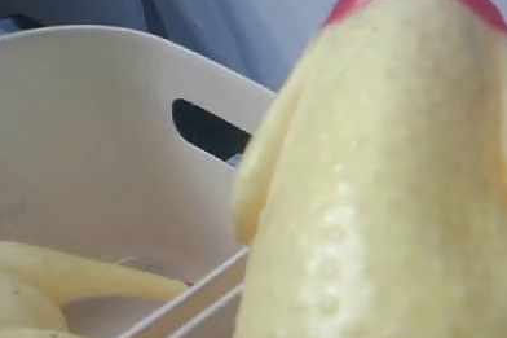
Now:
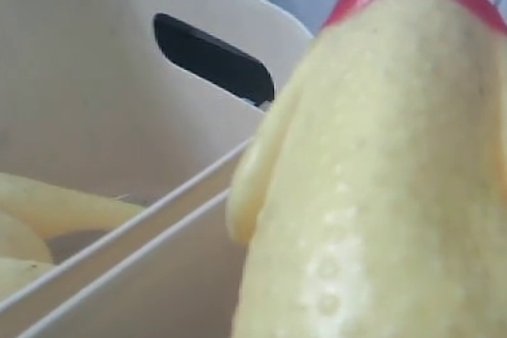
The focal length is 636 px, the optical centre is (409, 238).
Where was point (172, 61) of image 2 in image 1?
[186, 140]
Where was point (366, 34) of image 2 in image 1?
moved
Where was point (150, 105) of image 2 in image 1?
[162, 178]
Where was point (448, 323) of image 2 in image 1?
moved
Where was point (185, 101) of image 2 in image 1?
[196, 177]
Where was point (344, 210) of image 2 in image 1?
moved
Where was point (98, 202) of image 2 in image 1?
[111, 271]
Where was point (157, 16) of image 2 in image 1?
[177, 101]
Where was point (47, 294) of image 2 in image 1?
out of view
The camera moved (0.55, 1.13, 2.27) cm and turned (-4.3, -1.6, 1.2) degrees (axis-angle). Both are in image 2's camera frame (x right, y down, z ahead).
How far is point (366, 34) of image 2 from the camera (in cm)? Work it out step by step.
In image 1: it moved, so can't triangulate
Estimated depth ≈ 10.4 cm
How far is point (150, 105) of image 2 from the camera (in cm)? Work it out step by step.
In image 1: (162, 178)
Lens distortion: small
Corrected for the turn = (162, 178) rotated by (4.3, 1.6, -1.2) degrees = (178, 135)
Disparity in y = 135 - 105 = 30 px
Pixels from centre = 135 - 238 = -103 px
Depth = (focal length × move down - pixels from centre × move ahead) / disparity = (636 × 1.13 - (-103) × 2.27) / 30 = (718.68 - (-233.81)) / 30 = 952.49 / 30 = 31.7 cm
